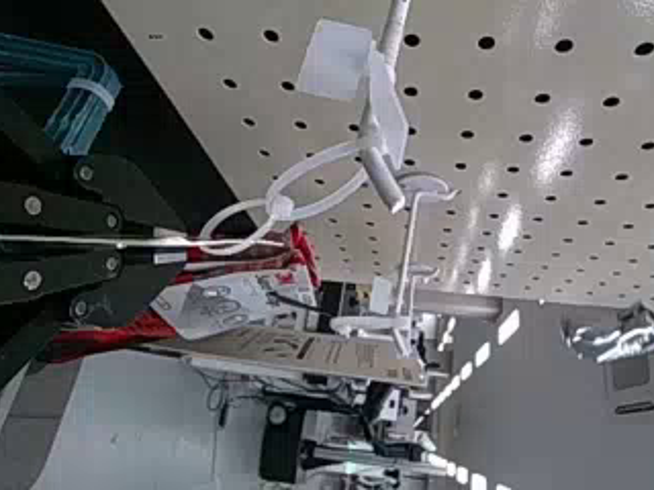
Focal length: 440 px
Prompt: distance from camera to the spot at pixel [281, 115]?
Response: approx. 9 inches

Prompt: Work out how far the spot at pixel [274, 101] is from the camera's viewpoint.
Response: approx. 9 inches

Prompt: Along the viewing direction, how far away is the spot at pixel [195, 113]?
Response: approx. 9 inches

Prompt: Which sits further from the lens, the spot at pixel [272, 429] or the spot at pixel [501, 64]?
Response: the spot at pixel [272, 429]

Prompt: What's the camera depth reading for the spot at pixel [493, 184]?
Response: approx. 10 inches

Prompt: Work out how far the spot at pixel [303, 354] is from the camera's viewpoint.
Response: approx. 14 inches

